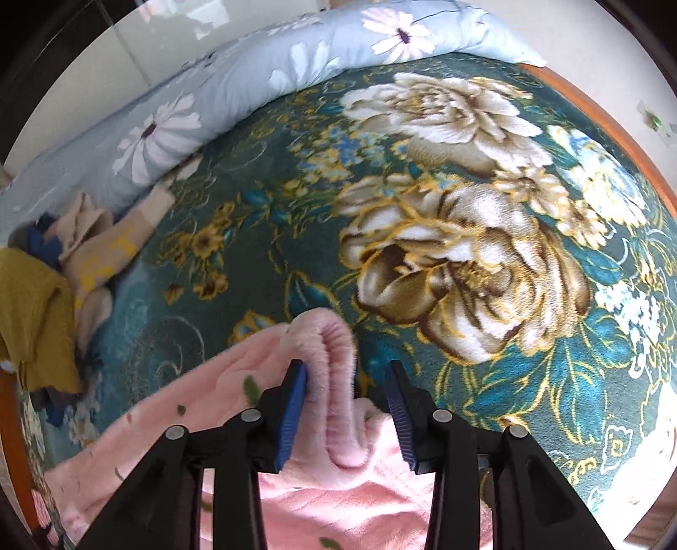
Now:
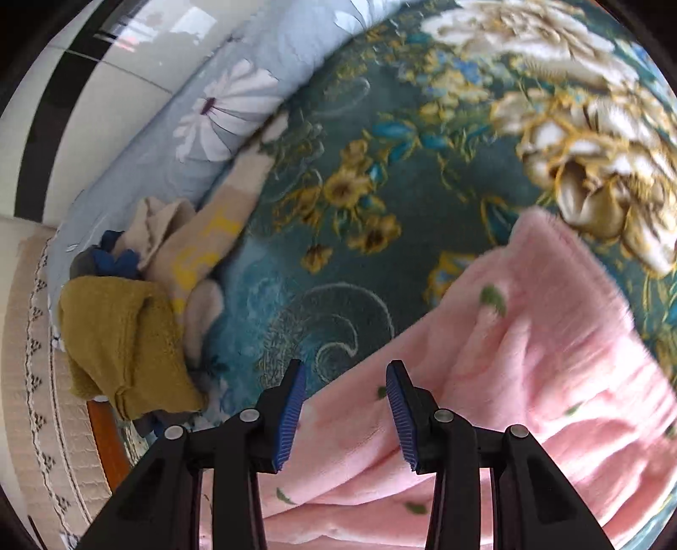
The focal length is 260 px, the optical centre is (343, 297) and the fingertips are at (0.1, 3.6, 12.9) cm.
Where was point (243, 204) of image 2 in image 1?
[142, 232]
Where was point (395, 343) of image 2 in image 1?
[197, 373]
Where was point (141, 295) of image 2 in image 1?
[53, 284]
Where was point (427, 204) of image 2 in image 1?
[250, 269]
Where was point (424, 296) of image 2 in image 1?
[227, 341]
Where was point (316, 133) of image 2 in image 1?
[210, 184]
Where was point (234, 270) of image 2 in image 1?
[123, 286]
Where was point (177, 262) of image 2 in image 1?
[86, 265]
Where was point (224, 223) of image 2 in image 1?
[126, 244]
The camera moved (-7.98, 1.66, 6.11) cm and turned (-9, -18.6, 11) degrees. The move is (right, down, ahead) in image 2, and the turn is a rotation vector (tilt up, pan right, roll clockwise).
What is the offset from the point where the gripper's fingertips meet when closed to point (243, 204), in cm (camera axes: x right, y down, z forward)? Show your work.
Same point in image 1: (142, 232)
Lens distortion: too large to triangulate
Depth ≈ 28.6 cm
Right of the camera ≈ -12.2 cm
Down from the camera ≈ -11.3 cm
From the fingertips = (right, down, depth) - fingertips = (-12.2, -11.3, 28.6) - (0.1, 3.6, 12.9) = (-12.3, -14.9, 15.7) cm
If I closed now, would that point be between the fingertips? no
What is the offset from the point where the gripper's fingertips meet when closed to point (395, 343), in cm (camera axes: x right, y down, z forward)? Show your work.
Same point in image 1: (197, 373)
Lens distortion: too large to triangulate
Depth ≈ 15.4 cm
Right of the camera = (x - centre x) * depth / focal length = (395 - 343) * 15.4 / 260 = 3.1 cm
Down from the camera = (y - centre y) * depth / focal length = (343 - 297) * 15.4 / 260 = 2.7 cm
From the fingertips = (right, down, depth) - fingertips = (3.1, 2.7, 15.4) - (0.1, 3.6, 12.9) = (3.0, -0.9, 2.5) cm
If I closed now, would that point be between the fingertips? no
